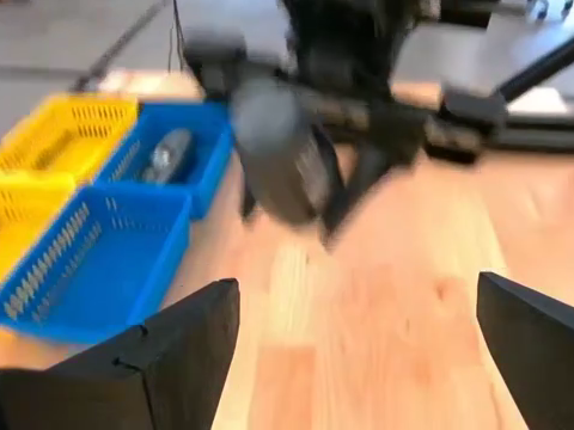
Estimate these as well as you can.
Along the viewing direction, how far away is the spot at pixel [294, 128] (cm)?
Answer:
14.1 cm
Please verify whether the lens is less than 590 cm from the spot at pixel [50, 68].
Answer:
yes
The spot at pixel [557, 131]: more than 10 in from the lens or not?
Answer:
yes
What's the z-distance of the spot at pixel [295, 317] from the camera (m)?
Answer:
0.344 m
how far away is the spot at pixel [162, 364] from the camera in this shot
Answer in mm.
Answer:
67 mm
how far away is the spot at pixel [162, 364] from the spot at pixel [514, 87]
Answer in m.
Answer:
0.497 m
